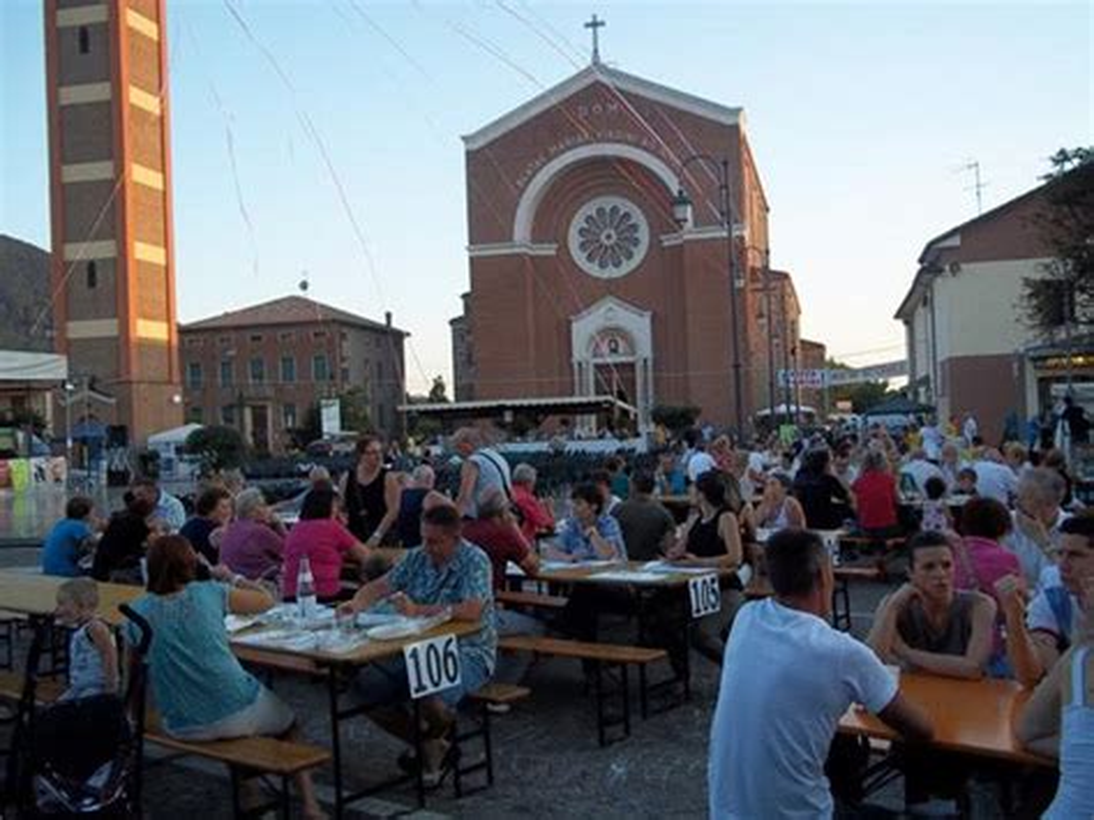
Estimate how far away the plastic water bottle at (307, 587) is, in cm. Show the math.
Endpoints: (303, 557), (307, 617)
True size ~ 33.0 cm
Size in the image = sqrt((307 - 303)**2 + (617 - 557)**2) = 60 px
Focal length ~ 1170 px
Depth = focal length * true size / size in the image = 1170 * 33.0 / 60 = 643.5 cm
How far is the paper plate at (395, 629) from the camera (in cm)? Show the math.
Endpoints: (366, 636), (425, 622)
True size ~ 29.0 cm
Size in the image = sqrt((425 - 366)**2 + (636 - 622)**2) = 61 px
Depth = focal length * true size / size in the image = 1170 * 29.0 / 61 = 556.2 cm
